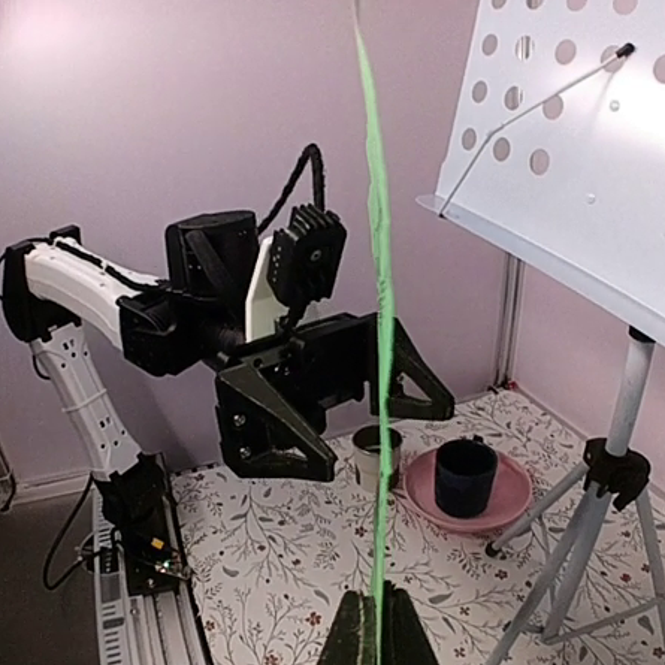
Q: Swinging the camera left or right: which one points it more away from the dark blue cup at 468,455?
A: Left
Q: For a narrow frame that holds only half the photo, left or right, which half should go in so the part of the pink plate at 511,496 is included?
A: Right
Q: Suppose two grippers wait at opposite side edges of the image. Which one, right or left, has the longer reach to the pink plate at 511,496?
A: Left
